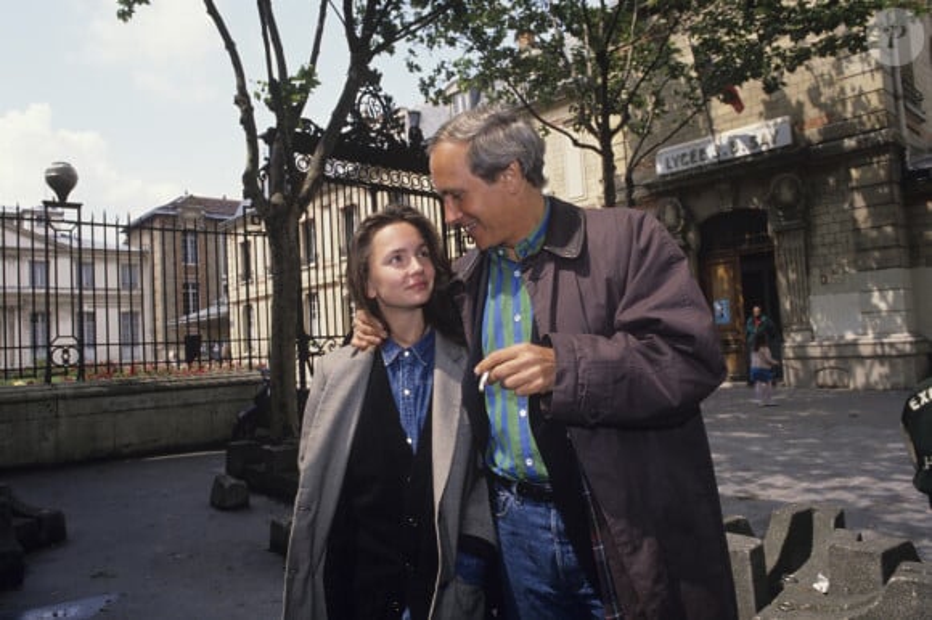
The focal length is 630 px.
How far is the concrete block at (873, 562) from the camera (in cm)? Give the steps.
Edges: (827, 560), (920, 560)
Physical span ≈ 40.4 cm
Apparent span = 920 - 827 = 93 px
Depth = focal length · physical span / apparent span = 630 · 40.4 / 93 = 273.7 cm
